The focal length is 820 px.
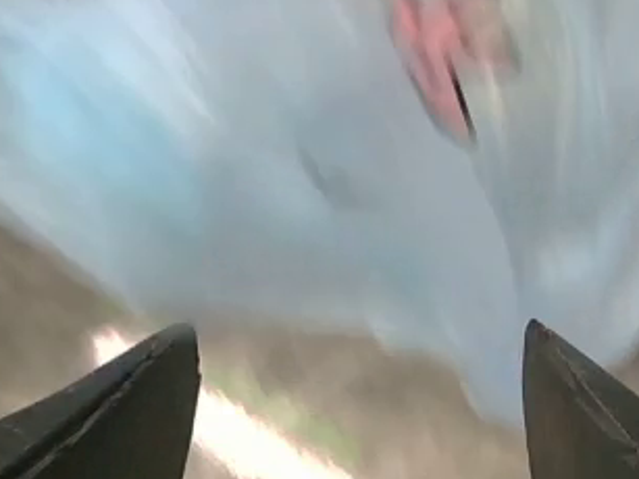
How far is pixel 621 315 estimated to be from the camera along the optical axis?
30.6cm

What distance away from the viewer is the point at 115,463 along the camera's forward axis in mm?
107

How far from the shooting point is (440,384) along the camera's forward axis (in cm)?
35.4

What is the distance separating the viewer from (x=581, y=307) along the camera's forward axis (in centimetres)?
30.9

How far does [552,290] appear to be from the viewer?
313mm

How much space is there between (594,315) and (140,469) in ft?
0.758

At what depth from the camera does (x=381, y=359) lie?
36.4 centimetres

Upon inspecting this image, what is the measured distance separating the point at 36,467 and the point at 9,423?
0.66 inches

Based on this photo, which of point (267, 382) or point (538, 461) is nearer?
point (538, 461)

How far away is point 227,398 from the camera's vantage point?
38.4cm

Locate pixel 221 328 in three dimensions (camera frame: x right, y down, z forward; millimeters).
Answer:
(-45, 42, 390)

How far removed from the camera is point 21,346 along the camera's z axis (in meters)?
0.423

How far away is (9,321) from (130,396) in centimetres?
34.2

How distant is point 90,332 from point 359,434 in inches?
5.71

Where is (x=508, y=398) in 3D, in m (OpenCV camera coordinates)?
(0.077, 0.065, 0.329)

